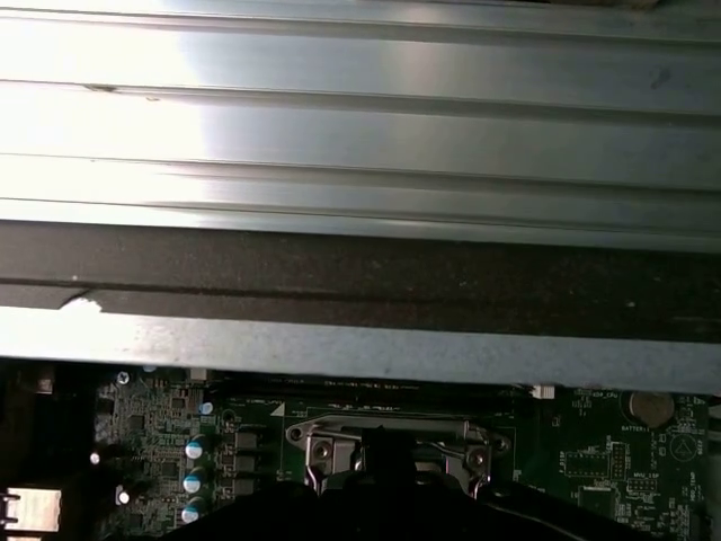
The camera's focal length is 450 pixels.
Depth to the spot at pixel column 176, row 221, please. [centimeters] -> 24.1 cm.
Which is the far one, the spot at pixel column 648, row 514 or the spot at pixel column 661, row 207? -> The spot at pixel column 661, row 207.
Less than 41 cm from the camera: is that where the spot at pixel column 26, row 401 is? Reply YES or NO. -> YES.
